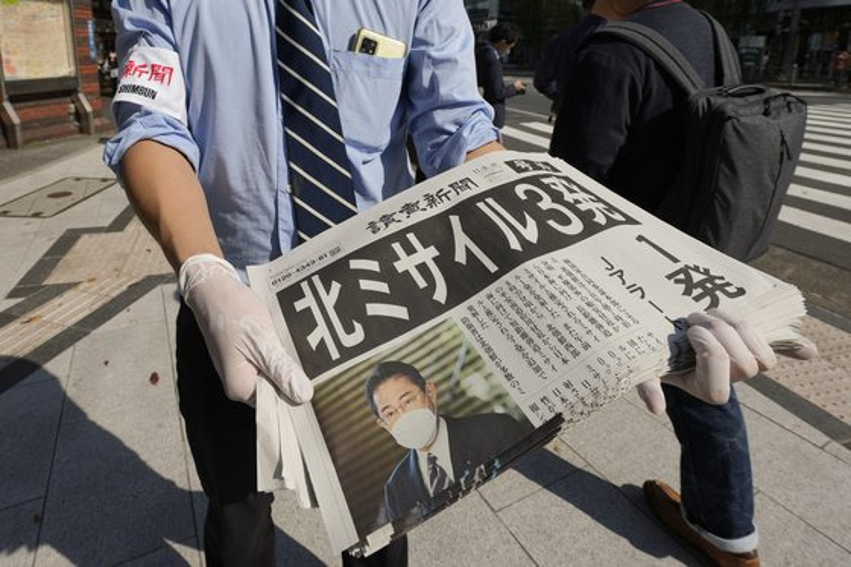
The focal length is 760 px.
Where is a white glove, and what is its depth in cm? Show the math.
Location: (719, 359)
Edge pixels: (639, 394), (809, 342)
Apparent size = sqrt((809 - 639)^2 + (394 - 342)^2) = 178 px
Physical size: about 15.7 cm
Distance from the camera = focal length * physical size / apparent size = 760 * 15.7 / 178 = 67.0 cm
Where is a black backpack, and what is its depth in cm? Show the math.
Location: (727, 148)
Edge pixels: (705, 14), (760, 254)
Apparent size = sqrt((760 - 705)^2 + (254 - 14)^2) = 246 px
Physical size: about 36.9 cm
Distance from the camera = focal length * physical size / apparent size = 760 * 36.9 / 246 = 114.0 cm
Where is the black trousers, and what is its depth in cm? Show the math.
Location: (234, 465)
Edge pixels: (180, 310), (274, 563)
Apparent size = sqrt((274 - 180)^2 + (563 - 310)^2) = 270 px
Physical size: about 34.3 cm
Distance from the camera = focal length * physical size / apparent size = 760 * 34.3 / 270 = 96.5 cm
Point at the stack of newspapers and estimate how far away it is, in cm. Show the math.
Location: (477, 335)
Edge pixels: (259, 426), (701, 243)
Apparent size = sqrt((701 - 259)^2 + (426 - 243)^2) = 478 px
Physical size: about 45.3 cm
Distance from the camera = focal length * physical size / apparent size = 760 * 45.3 / 478 = 72.0 cm
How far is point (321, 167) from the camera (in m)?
0.913
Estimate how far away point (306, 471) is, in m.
0.701
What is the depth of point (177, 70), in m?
0.835
